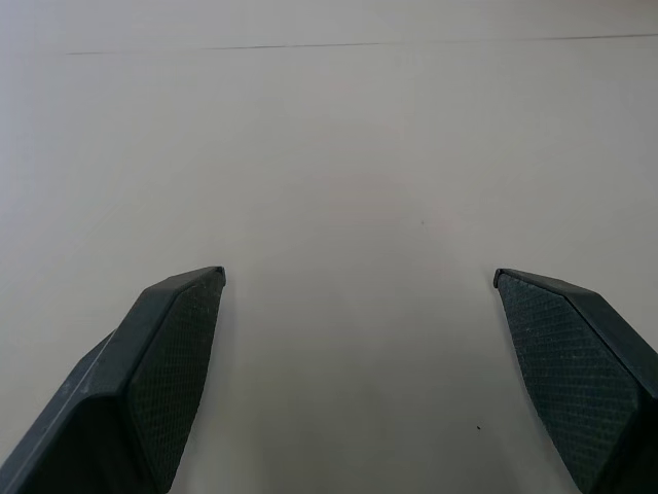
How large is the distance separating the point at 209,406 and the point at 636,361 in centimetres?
7.9

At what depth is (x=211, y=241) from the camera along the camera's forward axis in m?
0.115

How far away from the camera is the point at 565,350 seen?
0.071 metres

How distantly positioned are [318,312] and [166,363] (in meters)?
0.043

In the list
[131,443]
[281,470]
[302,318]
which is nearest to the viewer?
[131,443]

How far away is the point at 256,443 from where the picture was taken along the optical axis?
0.271ft

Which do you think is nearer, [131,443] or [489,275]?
[131,443]

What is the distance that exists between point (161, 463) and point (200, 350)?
0.85 inches

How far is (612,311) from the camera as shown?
6.9 centimetres

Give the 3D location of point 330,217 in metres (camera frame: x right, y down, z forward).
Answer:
(0.000, -0.009, 0.122)

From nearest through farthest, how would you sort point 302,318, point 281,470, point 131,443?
point 131,443
point 281,470
point 302,318

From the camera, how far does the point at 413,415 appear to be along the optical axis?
8.7cm

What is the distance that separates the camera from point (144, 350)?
61 millimetres

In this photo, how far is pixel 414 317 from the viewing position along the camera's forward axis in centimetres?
10.2

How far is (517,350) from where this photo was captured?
0.088 m

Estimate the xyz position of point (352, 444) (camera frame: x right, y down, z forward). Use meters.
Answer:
(0.005, 0.040, 0.083)

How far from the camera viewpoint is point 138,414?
59mm

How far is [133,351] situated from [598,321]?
0.246 ft

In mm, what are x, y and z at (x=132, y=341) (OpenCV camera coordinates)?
(-30, 14, 62)

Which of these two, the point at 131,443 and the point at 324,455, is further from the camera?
the point at 324,455

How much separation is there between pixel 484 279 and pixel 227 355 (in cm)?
6.9
